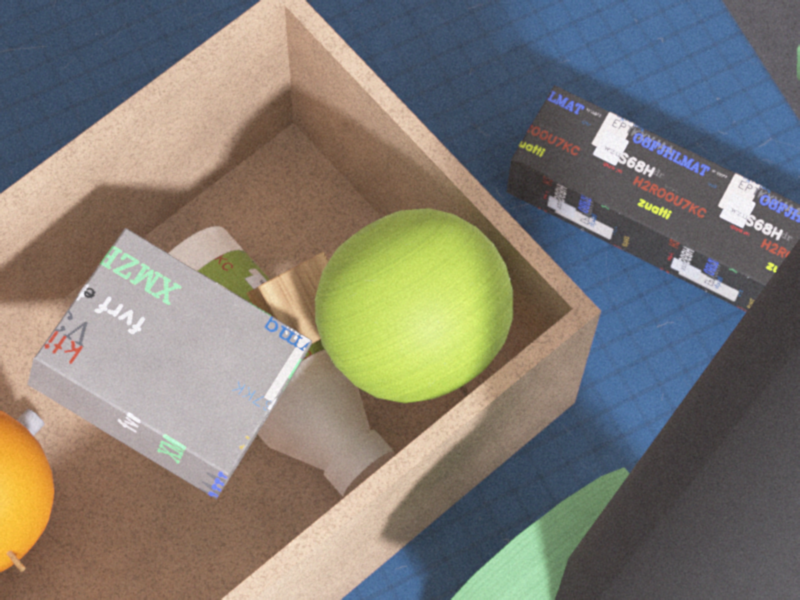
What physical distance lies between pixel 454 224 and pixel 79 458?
223 millimetres

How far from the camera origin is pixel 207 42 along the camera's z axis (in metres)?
0.913

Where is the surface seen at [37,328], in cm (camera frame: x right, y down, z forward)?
(-16.8, 1.3, 99.0)

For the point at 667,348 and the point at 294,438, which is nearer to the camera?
the point at 294,438

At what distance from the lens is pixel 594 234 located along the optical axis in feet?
3.316

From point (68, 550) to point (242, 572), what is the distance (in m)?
0.078

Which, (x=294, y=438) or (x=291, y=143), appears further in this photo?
(x=291, y=143)

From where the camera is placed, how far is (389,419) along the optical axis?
0.977 meters

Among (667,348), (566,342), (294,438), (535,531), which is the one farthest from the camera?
(667,348)

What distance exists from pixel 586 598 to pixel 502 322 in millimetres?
140

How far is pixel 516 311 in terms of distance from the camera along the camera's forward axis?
3.073ft

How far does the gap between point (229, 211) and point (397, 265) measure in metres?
0.190

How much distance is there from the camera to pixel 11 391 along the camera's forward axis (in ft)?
3.212

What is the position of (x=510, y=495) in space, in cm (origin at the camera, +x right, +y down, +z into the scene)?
(5.0, 8.8, 96.8)

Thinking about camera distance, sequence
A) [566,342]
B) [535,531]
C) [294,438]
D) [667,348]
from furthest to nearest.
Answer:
[667,348]
[294,438]
[566,342]
[535,531]

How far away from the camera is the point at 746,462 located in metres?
0.638

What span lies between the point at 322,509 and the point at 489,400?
137 mm

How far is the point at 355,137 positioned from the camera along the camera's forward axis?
3.157 feet

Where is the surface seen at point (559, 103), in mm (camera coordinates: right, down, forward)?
(74, -91, 995)

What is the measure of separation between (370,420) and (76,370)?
17.0 centimetres

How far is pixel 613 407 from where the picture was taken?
983 millimetres

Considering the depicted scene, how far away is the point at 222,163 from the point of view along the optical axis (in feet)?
3.300
